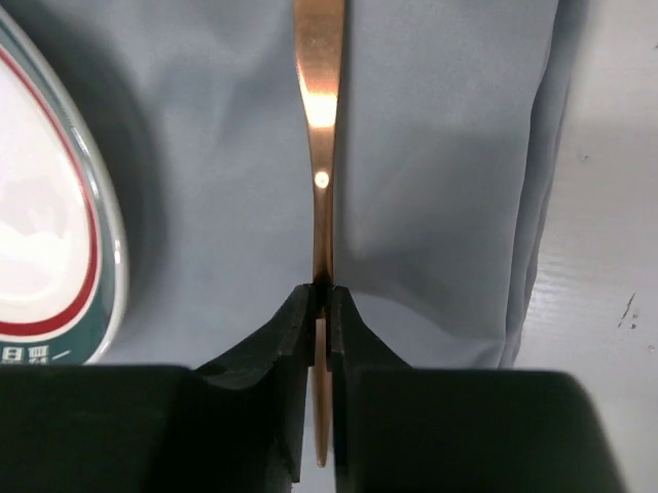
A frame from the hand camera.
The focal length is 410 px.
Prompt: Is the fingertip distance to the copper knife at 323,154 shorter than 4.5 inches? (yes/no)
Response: Yes.

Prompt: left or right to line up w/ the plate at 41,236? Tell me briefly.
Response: To grasp the plate at 41,236, the jaws have to slide left.

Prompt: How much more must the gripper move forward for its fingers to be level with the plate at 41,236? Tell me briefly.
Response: The approach-axis offset between the TCP and the plate at 41,236 is 3.3 centimetres.

